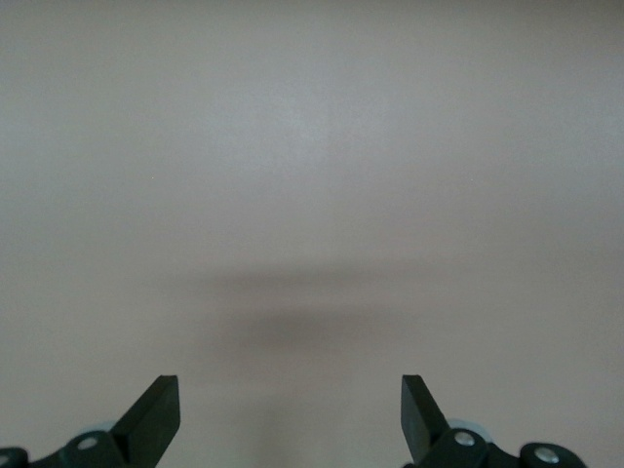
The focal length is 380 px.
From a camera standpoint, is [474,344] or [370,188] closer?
[370,188]

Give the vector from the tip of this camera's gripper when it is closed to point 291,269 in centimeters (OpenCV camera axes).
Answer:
(-2.7, -1.3, 43.0)

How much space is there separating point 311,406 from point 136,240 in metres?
0.389

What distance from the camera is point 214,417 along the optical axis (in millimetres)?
627

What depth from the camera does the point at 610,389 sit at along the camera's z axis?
2.076 feet

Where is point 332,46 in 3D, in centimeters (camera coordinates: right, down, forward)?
(2.6, -28.0, 54.8)

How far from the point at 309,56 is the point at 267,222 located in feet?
0.830

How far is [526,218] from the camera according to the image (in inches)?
23.19

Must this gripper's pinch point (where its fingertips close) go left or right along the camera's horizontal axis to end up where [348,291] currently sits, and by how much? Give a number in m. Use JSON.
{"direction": "right", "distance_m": 0.063}

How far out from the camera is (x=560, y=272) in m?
0.602

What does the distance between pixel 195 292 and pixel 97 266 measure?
0.519ft

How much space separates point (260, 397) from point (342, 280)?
0.785ft

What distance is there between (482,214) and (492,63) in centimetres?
22.3

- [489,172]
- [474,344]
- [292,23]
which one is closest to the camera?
[292,23]

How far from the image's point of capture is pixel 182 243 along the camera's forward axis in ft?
1.920

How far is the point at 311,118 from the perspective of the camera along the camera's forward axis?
1.844ft

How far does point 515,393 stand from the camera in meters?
0.630

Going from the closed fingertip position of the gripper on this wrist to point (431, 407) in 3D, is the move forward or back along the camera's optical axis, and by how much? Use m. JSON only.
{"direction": "back", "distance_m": 0.042}

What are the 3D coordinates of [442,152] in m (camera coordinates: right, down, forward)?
(0.193, -0.130, 0.573)

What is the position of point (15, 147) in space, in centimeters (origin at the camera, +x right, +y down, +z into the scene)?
(-44.9, -13.5, 56.0)

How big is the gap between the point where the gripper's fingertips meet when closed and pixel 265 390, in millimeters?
500

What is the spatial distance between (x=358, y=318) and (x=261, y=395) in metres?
0.206

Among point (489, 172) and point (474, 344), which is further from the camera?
point (474, 344)

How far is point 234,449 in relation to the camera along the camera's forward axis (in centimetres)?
63.6

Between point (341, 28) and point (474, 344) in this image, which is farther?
point (474, 344)

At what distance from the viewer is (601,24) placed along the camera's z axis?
55.0 centimetres

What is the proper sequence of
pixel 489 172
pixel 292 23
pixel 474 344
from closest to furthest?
pixel 292 23 → pixel 489 172 → pixel 474 344
